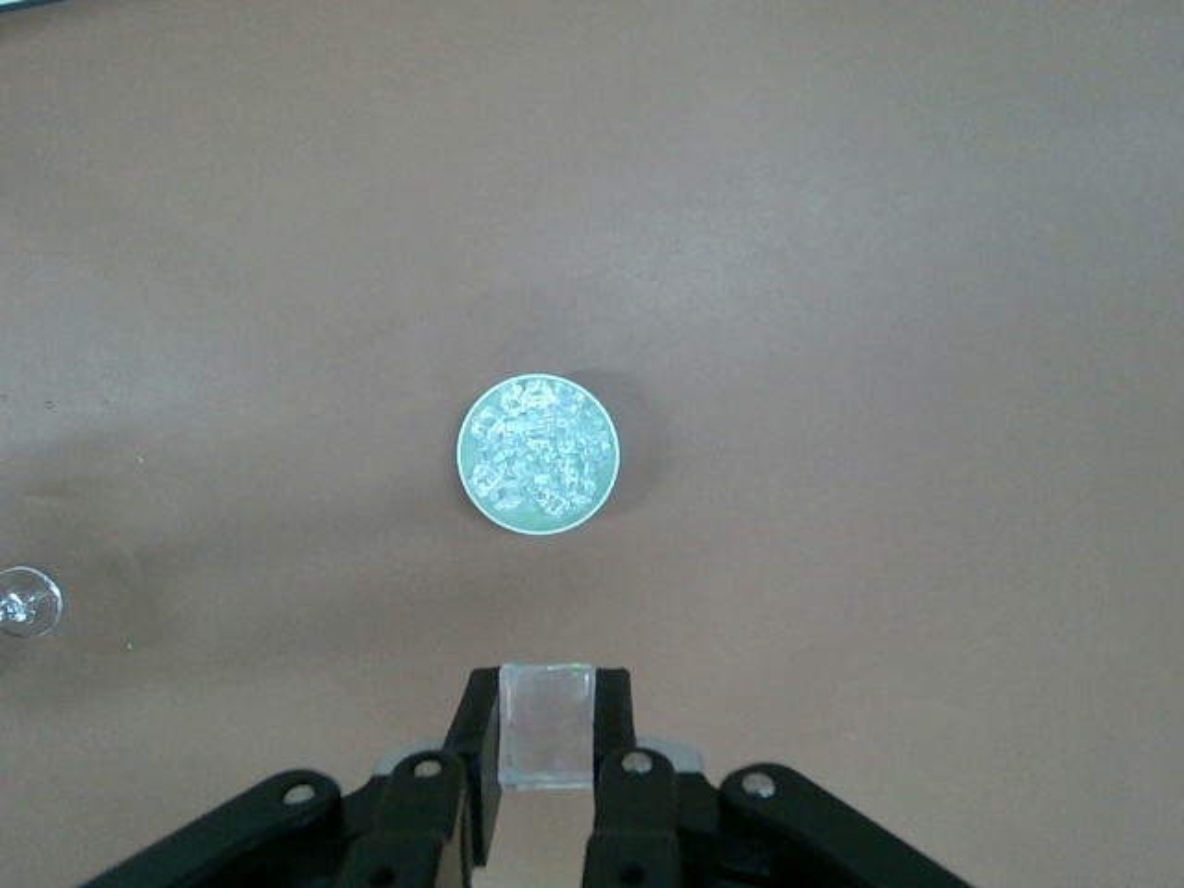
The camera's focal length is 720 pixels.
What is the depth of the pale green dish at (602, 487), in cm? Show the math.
Real span: about 13.7 cm
Edges: (456, 455), (620, 455)
Span in pixels = 620 - 456 = 164 px
Depth = focal length * real span / span in pixels = 720 * 13.7 / 164 = 60.1 cm
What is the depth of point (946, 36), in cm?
59.9
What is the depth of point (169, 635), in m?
0.67
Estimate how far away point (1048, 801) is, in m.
0.69
